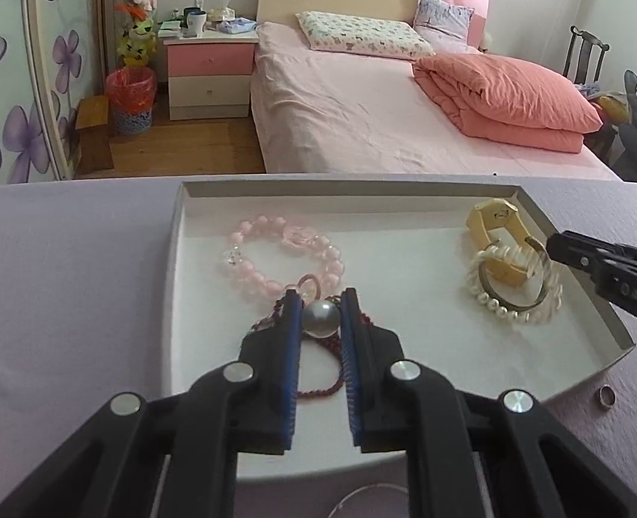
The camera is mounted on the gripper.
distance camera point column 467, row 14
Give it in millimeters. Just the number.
1794
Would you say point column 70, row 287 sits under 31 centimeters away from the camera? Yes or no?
yes
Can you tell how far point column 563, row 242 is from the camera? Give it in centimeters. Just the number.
20.6
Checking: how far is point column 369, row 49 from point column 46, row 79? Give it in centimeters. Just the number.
142.4
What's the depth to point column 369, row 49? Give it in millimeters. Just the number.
1536
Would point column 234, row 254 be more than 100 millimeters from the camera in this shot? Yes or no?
yes
